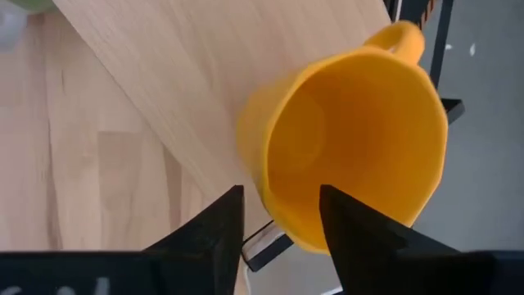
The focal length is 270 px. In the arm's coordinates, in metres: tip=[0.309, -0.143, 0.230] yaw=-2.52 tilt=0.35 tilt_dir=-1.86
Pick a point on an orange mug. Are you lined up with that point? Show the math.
Orange mug: pixel (352, 131)
Going straight down, the gripper lands at: (238, 155)
Error right in the image ≈ 0.065 m
Error up in the image ≈ 0.021 m
Image right, in the arm's axes = (cos(yaw), sin(yaw)) = (cos(-2.52), sin(-2.52)) = (-0.813, -0.582)
Image up, in the arm's axes = (-sin(yaw), cos(yaw)) = (0.582, -0.813)
Move = error right × image right + error up × image up = 0.065 × (-0.813, -0.582) + 0.021 × (0.582, -0.813) = (-0.041, -0.055) m
New position = tip + move = (0.309, -0.143) + (-0.041, -0.055) = (0.268, -0.198) m
Distance to move = √((-0.041)² + (-0.055)²) = 0.069 m
Lined up (within 0.02 m)? 0.069 ≥ 0.02, so no
